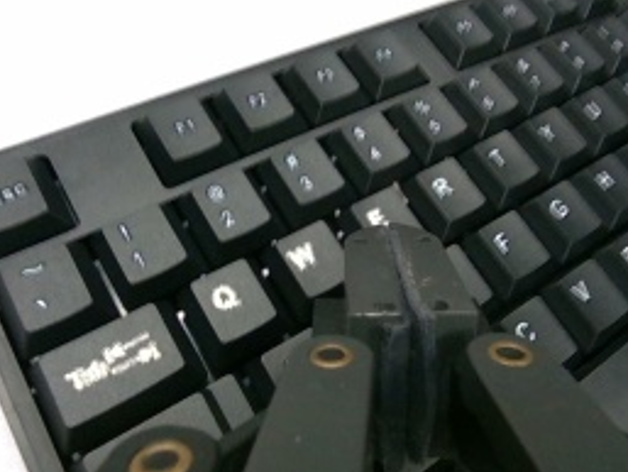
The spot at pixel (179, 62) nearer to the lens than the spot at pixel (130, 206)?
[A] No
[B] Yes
A

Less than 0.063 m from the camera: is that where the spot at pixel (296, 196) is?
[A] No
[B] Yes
A

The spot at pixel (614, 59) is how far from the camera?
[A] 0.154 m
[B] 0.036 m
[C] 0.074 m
A

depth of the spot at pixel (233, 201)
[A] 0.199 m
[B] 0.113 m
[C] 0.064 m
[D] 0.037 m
B

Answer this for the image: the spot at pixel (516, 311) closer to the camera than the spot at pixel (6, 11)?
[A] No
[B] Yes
B

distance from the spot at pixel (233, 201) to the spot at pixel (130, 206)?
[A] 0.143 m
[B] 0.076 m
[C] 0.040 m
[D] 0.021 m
D

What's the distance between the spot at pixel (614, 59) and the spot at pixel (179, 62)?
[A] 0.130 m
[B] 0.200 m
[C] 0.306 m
A

